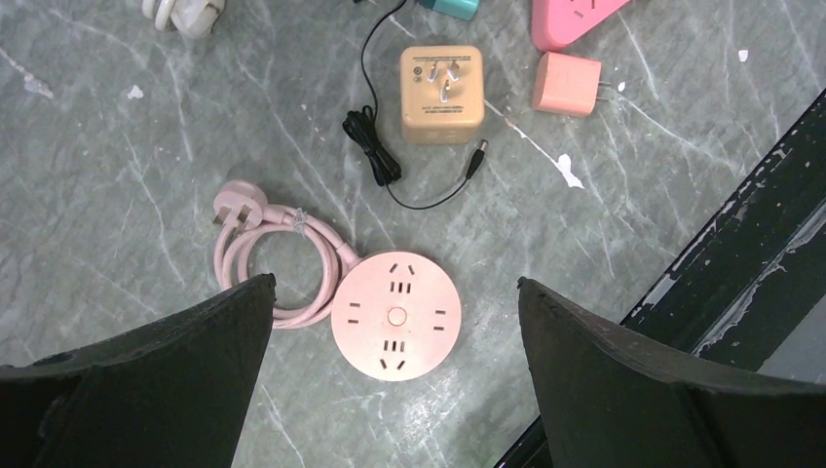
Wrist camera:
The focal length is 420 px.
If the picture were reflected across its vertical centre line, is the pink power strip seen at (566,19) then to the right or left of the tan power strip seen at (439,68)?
left

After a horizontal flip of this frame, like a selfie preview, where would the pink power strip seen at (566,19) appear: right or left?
left

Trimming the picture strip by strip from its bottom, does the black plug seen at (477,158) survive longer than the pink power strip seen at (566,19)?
no

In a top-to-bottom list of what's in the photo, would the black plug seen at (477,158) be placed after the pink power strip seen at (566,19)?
yes

